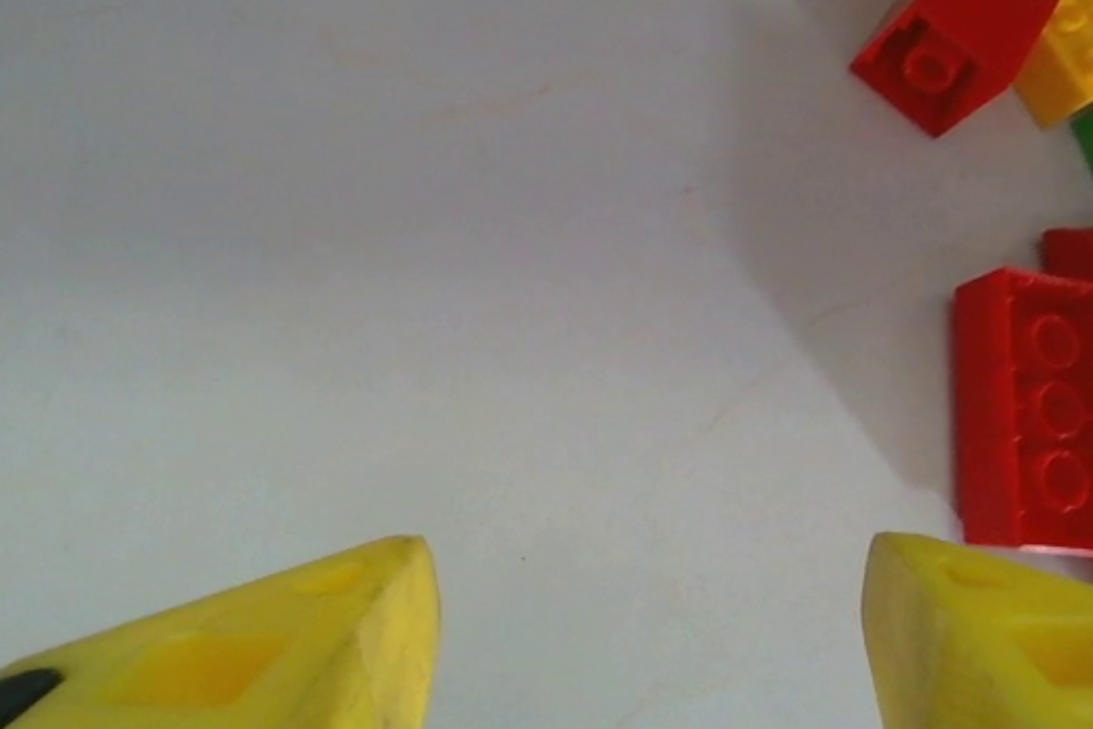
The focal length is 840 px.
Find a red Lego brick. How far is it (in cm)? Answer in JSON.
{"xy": [1038, 390], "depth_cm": 19.1}
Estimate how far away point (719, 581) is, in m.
0.180
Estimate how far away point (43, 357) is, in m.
0.157
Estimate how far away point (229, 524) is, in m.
0.158
